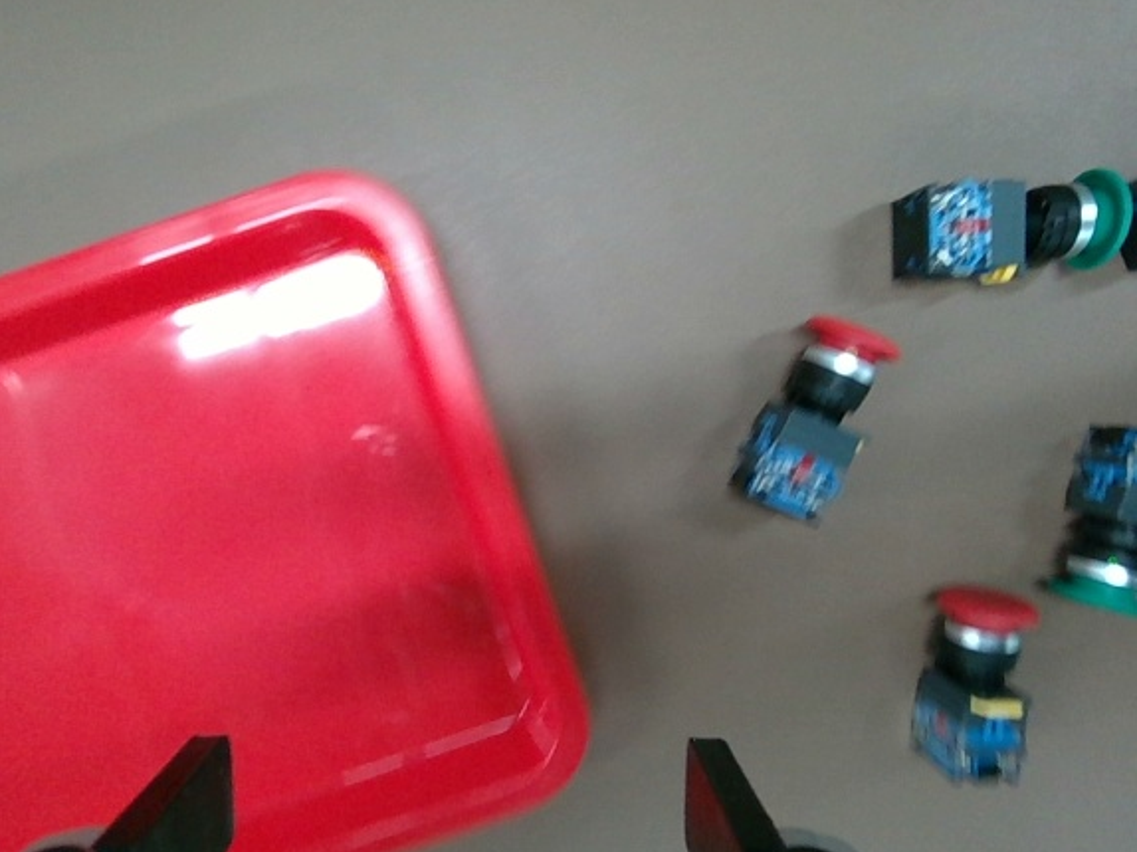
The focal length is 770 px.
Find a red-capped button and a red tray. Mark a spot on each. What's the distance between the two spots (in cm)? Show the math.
Red-capped button: pixel (834, 331), depth ≈ 29.5 cm
Red tray: pixel (193, 490), depth ≈ 31.5 cm
Difference in the image plane ≈ 26.3 cm
Depth difference = 31.5 − 29.5 = 2.0 cm
Total distance = √(difference in the image plane² + depth difference²) = √(26.3² + 2.0²) = 26.4 cm
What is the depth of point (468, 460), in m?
0.29
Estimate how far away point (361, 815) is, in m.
0.32
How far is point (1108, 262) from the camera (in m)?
0.33
